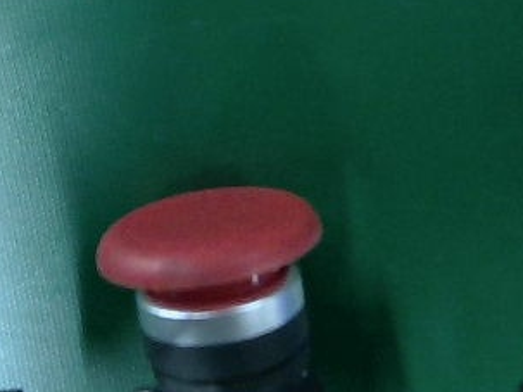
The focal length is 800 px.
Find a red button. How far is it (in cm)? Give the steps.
Pixel: (190, 244)
Edges: (99, 263), (319, 221)
Apparent size = √((319 − 99)² + (263 − 221)²) = 224 px
Physical size ≈ 4.0 cm
Depth = focal length × physical size / apparent size = 800 × 4.0 / 224 = 14.3 cm
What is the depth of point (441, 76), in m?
0.156
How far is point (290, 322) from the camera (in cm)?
14.1
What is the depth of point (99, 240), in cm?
16.3
